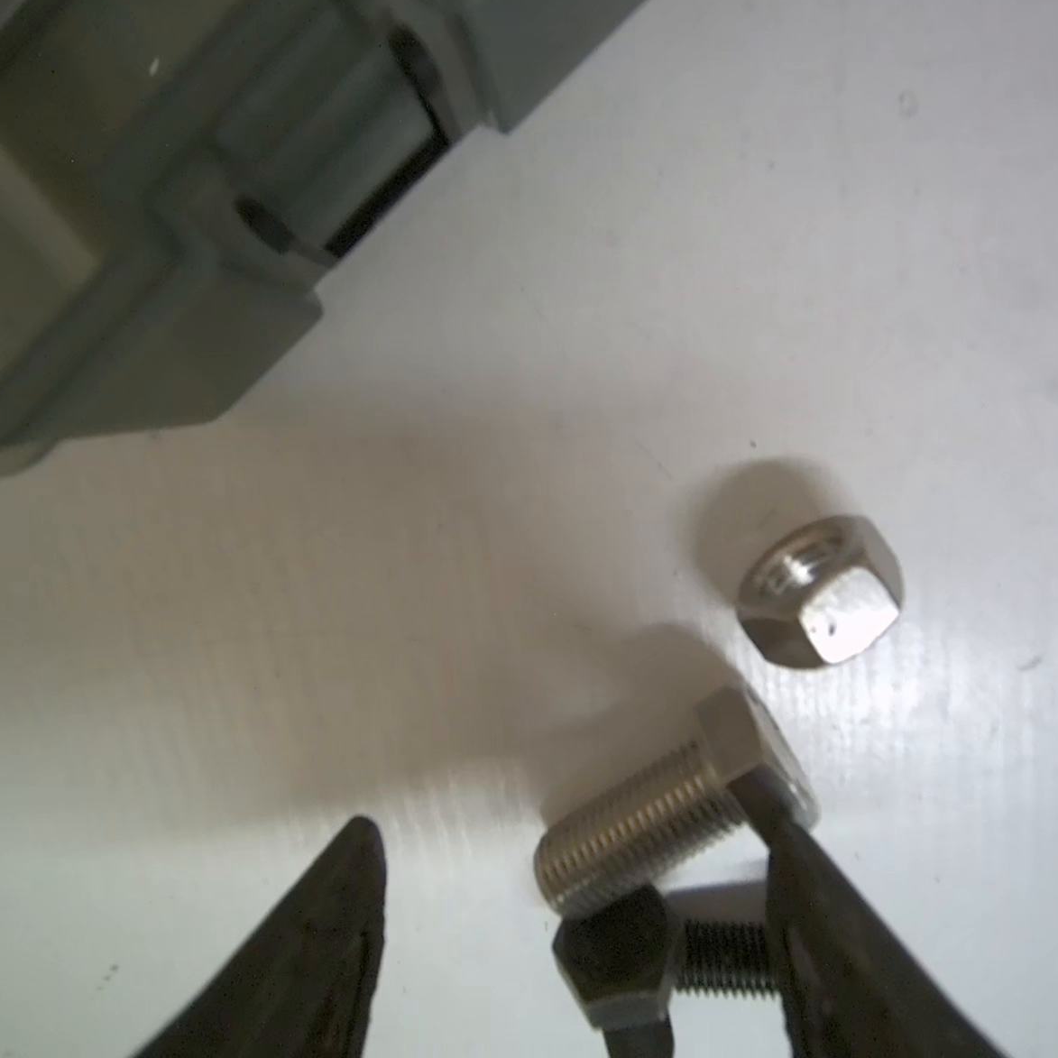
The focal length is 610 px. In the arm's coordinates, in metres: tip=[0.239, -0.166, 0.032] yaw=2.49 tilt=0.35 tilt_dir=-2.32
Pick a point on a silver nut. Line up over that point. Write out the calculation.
Silver nut: pixel (823, 586)
Going straight down, the gripper lands at: (571, 776)
Gap right in the picture ≈ 0.036 m
Gap up in the picture ≈ 0.041 m
Picture right, in the arm's axes = (cos(yaw), sin(yaw)) = (cos(2.49), sin(2.49)) = (-0.795, 0.606)
Picture up, in the arm's axes = (-sin(yaw), cos(yaw)) = (-0.606, -0.795)
Move = gap right · picture right + gap up · picture up = 0.036 · (-0.795, 0.606) + 0.041 · (-0.606, -0.795) = (-0.053, -0.011) m
New position = tip + move = (0.239, -0.166) + (-0.053, -0.011) = (0.186, -0.177) m
Length of the move = √((-0.053)² + (-0.011)²) = 0.054 m
Lined up to begin with (within 0.02 m)? 0.054 ≥ 0.02, so no
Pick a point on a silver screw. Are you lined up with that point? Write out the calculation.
Silver screw: pixel (633, 821)
Going straight down, the gripper lands at: (571, 776)
Gap right in the picture ≈ 0.011 m
Gap up in the picture ≈ -0.004 m
Picture right, in the arm's axes = (cos(yaw), sin(yaw)) = (cos(2.49), sin(2.49)) = (-0.795, 0.606)
Picture up, in the arm's axes = (-sin(yaw), cos(yaw)) = (-0.606, -0.795)
Move = gap right · picture right + gap up · picture up = 0.011 · (-0.795, 0.606) + (-0.004) · (-0.606, -0.795) = (-0.006, 0.010) m
New position = tip + move = (0.239, -0.166) + (-0.006, 0.010) = (0.233, -0.156) m
Length of the move = √((-0.006)² + 0.010²) = 0.012 m
Lined up (within 0.02 m)? 0.012 < 0.02, so yes
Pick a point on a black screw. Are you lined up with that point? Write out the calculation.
Black screw: pixel (633, 961)
Going straight down, the gripper lands at: (571, 776)
Gap right in the picture ≈ 0.011 m
Gap up in the picture ≈ -0.024 m
Picture right, in the arm's axes = (cos(yaw), sin(yaw)) = (cos(2.49), sin(2.49)) = (-0.795, 0.606)
Picture up, in the arm's axes = (-sin(yaw), cos(yaw)) = (-0.606, -0.795)
Move = gap right · picture right + gap up · picture up = 0.011 · (-0.795, 0.606) + (-0.024) · (-0.606, -0.795) = (0.006, 0.026) m
New position = tip + move = (0.239, -0.166) + (0.006, 0.026) = (0.245, -0.140) m
Length of the move = √(0.006² + 0.026²) = 0.027 m
Lined up (within 0.02 m)? 0.027 ≥ 0.02, so no
